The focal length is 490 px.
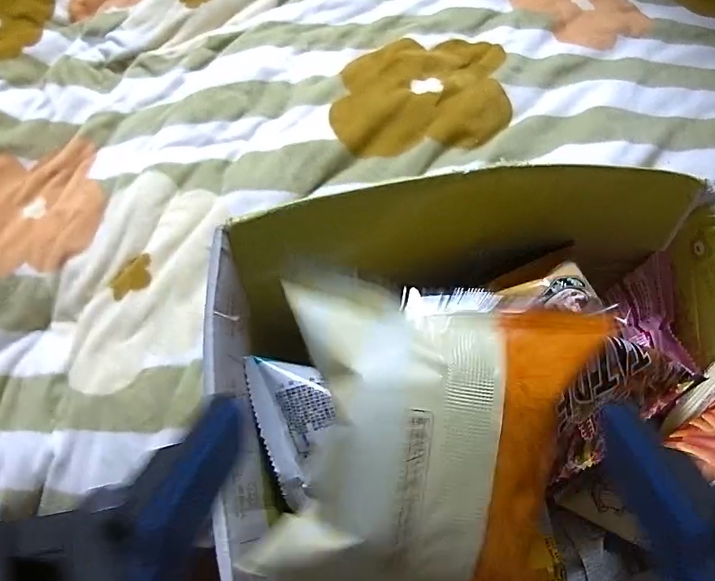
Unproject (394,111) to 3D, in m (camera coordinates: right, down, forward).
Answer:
(0.047, -0.250, 0.644)

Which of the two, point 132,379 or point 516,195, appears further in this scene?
point 132,379

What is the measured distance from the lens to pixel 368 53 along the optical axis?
0.704 m

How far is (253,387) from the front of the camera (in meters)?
0.204

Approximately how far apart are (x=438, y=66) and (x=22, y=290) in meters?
0.675

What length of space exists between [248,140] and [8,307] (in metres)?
0.402

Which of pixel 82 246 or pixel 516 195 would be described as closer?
pixel 516 195

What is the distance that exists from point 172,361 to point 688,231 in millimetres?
482

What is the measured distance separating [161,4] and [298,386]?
2.739 feet

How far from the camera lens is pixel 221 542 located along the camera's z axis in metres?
0.150

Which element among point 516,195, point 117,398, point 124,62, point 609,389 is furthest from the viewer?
point 124,62

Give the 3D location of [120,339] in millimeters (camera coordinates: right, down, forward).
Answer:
(-273, 57, 507)

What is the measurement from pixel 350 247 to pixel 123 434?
37.9cm

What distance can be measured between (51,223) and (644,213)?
67.7cm

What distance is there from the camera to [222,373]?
18.5 cm

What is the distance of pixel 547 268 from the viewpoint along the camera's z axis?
0.764 feet

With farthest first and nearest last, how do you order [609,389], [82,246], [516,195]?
[82,246]
[516,195]
[609,389]

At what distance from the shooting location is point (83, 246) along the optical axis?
1.841 ft

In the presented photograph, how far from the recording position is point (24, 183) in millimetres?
584

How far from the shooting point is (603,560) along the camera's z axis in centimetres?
18.6

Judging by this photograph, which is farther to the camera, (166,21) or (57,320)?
(166,21)

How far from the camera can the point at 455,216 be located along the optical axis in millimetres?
224

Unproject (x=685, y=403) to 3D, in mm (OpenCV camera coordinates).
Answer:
(160, 59, 196)
